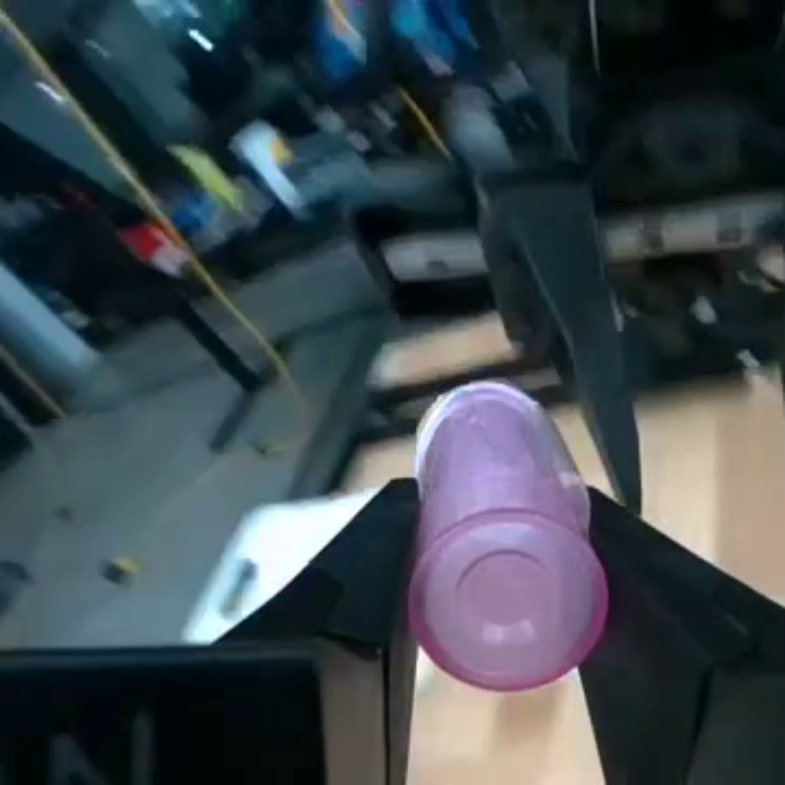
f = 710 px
<question>Give me the width of the translucent pink bottle, please.</question>
<answer>20 mm</answer>
<question>From the camera, how far is the translucent pink bottle?</question>
<answer>79 mm</answer>
